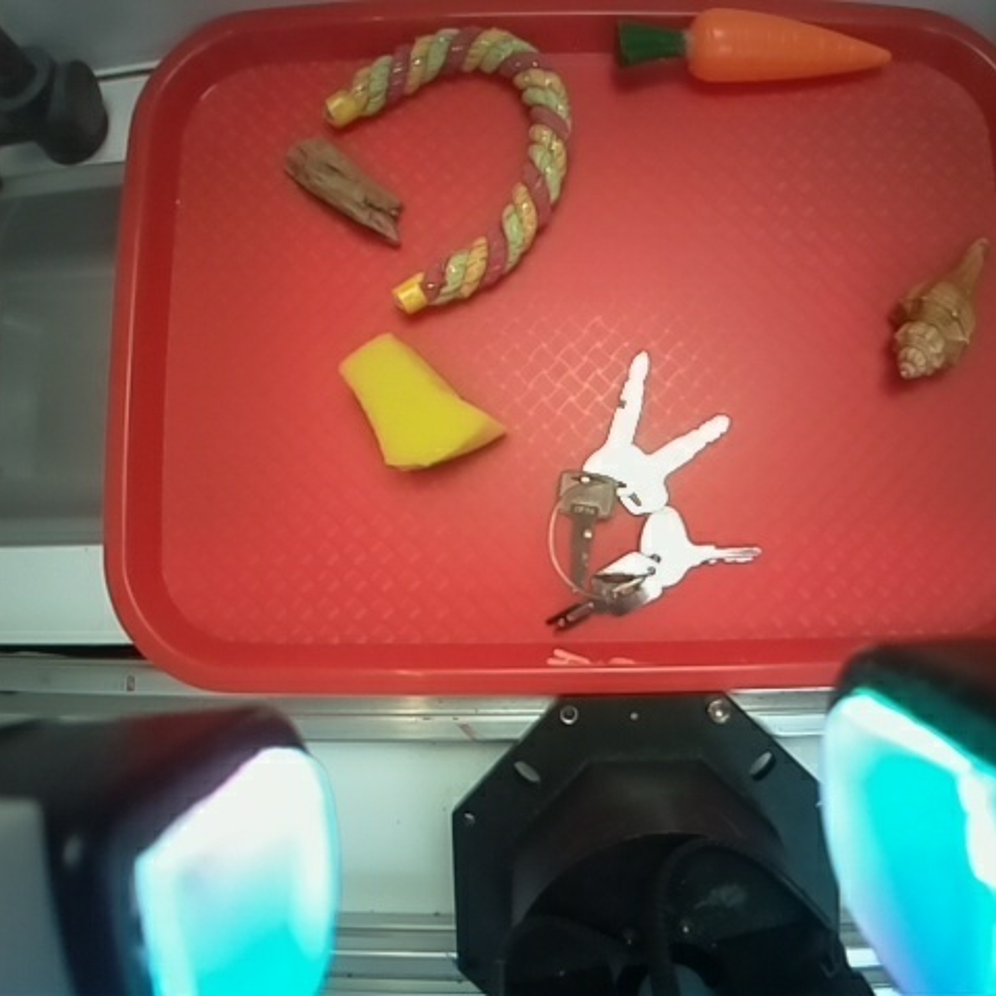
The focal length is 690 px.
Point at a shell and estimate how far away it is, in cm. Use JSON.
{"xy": [938, 320], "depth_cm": 30.7}
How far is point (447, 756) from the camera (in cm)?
31.1
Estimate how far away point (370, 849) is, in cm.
30.8
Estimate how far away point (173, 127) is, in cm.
31.7
